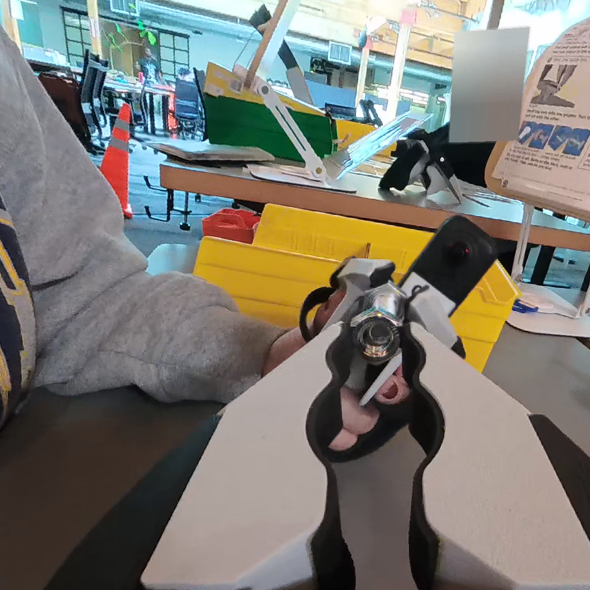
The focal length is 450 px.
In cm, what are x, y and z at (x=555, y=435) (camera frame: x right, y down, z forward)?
(5.1, 2.8, 7.8)

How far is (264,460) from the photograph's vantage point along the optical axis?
8.3 centimetres

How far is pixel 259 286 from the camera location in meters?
0.427

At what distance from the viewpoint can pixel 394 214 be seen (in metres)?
0.753

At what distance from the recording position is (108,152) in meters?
3.473

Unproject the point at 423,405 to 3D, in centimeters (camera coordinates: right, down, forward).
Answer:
(2.9, 2.5, 9.5)

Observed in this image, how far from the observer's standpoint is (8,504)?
0.261m

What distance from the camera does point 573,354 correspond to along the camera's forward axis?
0.509m

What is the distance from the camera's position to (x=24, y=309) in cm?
31.3

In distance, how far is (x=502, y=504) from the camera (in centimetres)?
6.5

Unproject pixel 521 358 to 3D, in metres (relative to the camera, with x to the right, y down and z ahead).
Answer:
(0.267, 0.075, 0.486)

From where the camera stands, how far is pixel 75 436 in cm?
31.6
